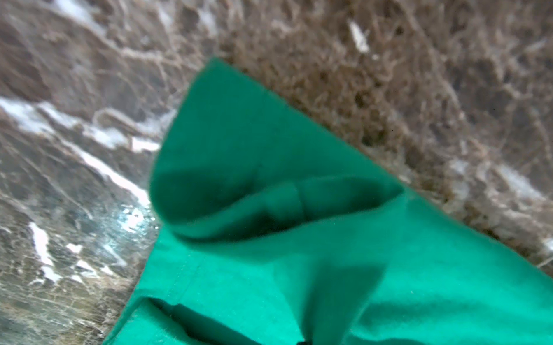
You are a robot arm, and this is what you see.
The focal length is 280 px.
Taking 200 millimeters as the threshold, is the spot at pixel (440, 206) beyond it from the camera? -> no
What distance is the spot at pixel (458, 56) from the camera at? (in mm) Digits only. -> 63
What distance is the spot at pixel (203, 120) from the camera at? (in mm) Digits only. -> 83
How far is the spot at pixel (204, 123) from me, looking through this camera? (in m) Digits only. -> 0.084
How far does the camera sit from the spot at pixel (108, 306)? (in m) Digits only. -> 0.154
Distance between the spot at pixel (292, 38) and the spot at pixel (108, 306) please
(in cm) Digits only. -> 15.7
